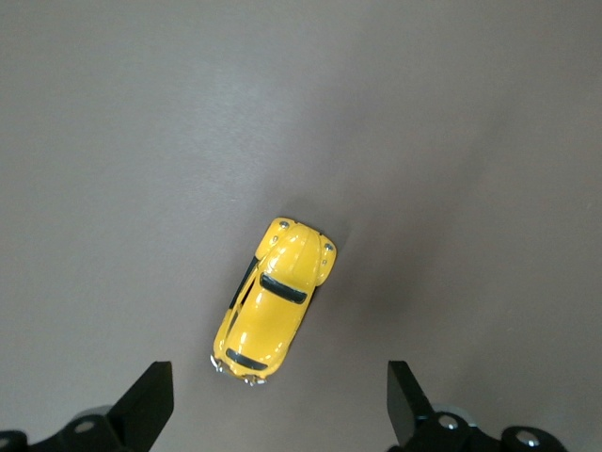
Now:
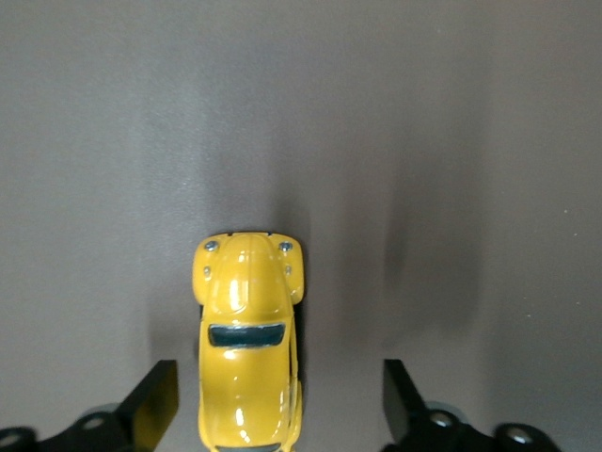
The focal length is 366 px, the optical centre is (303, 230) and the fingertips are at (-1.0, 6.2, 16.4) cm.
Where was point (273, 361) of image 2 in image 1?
[290, 314]
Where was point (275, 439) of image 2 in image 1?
[263, 362]
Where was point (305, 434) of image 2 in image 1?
[282, 369]
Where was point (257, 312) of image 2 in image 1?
[294, 279]
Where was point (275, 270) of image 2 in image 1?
[316, 258]
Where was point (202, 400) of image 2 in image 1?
[232, 316]
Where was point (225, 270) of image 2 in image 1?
[286, 244]
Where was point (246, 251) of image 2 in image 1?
[304, 239]
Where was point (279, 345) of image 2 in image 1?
[299, 305]
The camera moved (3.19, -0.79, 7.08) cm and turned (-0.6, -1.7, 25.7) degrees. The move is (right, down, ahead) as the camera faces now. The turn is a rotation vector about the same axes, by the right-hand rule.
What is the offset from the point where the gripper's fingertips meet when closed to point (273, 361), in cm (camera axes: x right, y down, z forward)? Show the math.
In image 1: (290, 314)
Lens distortion: small
With the camera's turn undone = (290, 314) rotated by (0.6, 1.7, -25.7) degrees = (337, 305)
Shift in x = 337 − 273 = 64 px
Pixels from centre = 337 − 303 = 34 px
Depth = (focal length × move right − pixels from centre × move ahead) / shift = (366 × 3.19 − 34 × 7.08) / 64 = (1167.54 − 240.72) / 64 = 926.82 / 64 = 14.5 cm
Right of the camera = (x − centre x) × depth / focal length = (273 − 303) × 14.5 / 366 = -1.2 cm
Down from the camera = (y − centre y) × depth / focal length = (361 − 230) × 14.5 / 366 = 5.2 cm
Offset = (right, down, depth) − fingertips = (-1.2, 5.2, 14.5) − (-1.0, 6.2, 16.4) = (-0.2, -1.0, -1.9) cm
Is that point where the fingertips would close? maybe
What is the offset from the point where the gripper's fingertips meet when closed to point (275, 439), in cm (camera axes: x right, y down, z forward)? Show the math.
In image 1: (263, 362)
Lens distortion: small
With the camera's turn undone = (263, 362) rotated by (0.6, 1.7, -25.7) degrees = (334, 360)
Shift in y = 360 − 439 = -79 px
Pixels from centre = 360 − 230 = 130 px
Depth = (focal length × move down − pixels from centre × move ahead) / shift = (366 × (-0.79) − 130 × 7.08) / (-79) = (-289.14 − 920.4) / (-79) = -1209.54 / (-79) = 15.3 cm
Right of the camera = (x − centre x) × depth / focal length = (275 − 303) × 15.3 / 366 = -1.2 cm
Down from the camera = (y − centre y) × depth / focal length = (439 − 230) × 15.3 / 366 = 8.7 cm
Offset = (right, down, depth) − fingertips = (-1.2, 8.7, 15.3) − (-1.0, 6.2, 16.4) = (-0.2, 2.5, -1.1) cm
Is that point where the fingertips would close? no
